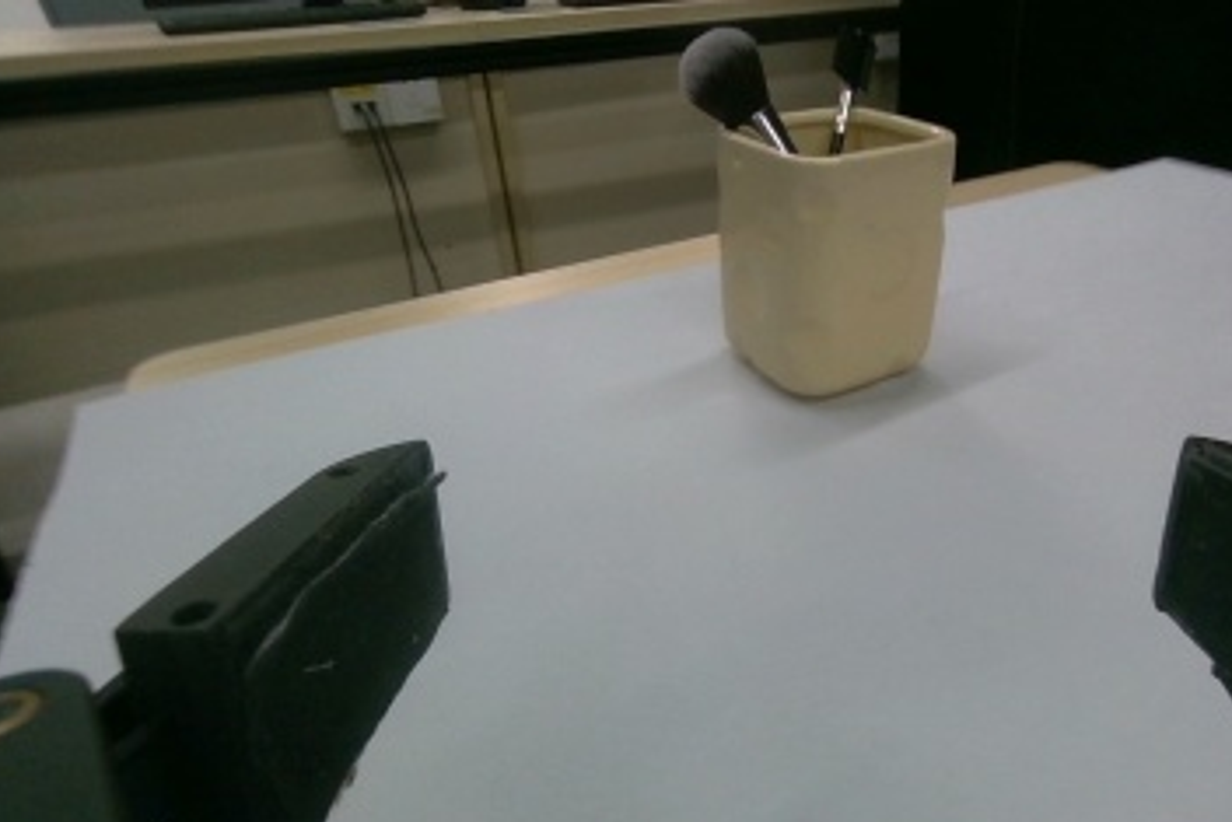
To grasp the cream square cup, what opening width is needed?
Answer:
94 mm
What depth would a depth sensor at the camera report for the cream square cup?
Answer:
290 mm
